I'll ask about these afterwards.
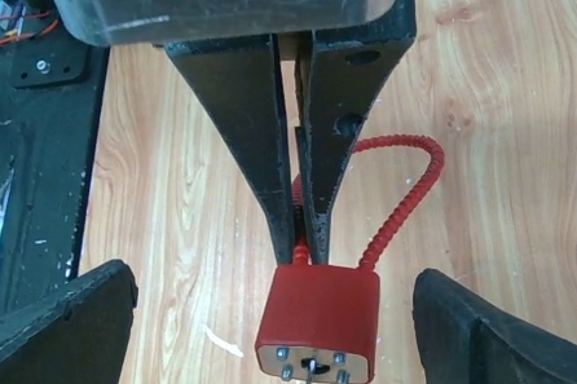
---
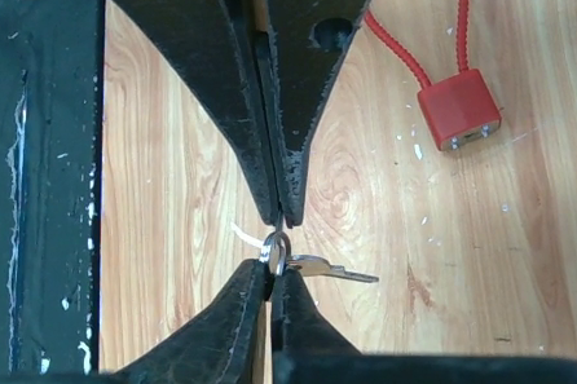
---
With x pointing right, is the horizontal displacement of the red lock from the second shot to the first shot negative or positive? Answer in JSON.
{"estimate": "negative"}
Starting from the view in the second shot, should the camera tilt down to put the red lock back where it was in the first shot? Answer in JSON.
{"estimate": "no"}
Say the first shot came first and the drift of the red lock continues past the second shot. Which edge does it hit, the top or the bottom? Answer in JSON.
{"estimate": "the top"}
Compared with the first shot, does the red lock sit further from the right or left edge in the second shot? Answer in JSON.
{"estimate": "left"}
